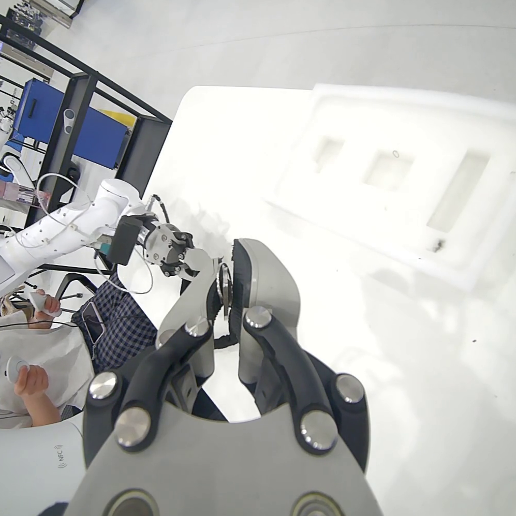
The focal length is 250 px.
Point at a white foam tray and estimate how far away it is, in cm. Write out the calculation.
Position in the image: (421, 177)
Endpoints: (373, 249), (442, 93)
Apparent size = √((442 - 373)² + (249 - 93)²) = 171 px
Real size ≈ 20.4 cm
Distance from the camera = focal length · real size / apparent size = 250 · 20.4 / 171 = 29.8 cm
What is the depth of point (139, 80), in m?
2.161
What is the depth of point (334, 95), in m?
0.361
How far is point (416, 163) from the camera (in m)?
0.297
